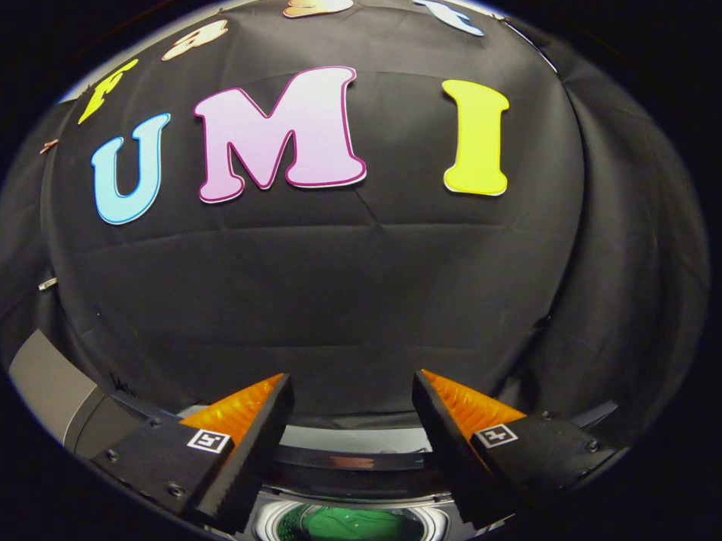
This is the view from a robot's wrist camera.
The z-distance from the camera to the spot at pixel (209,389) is 57.7 cm.
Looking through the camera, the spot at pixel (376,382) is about 57.9 cm away.
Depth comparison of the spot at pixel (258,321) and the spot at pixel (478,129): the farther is the spot at pixel (258,321).
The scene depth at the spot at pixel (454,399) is 10.6 cm.
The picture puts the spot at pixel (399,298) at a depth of 51.9 cm.
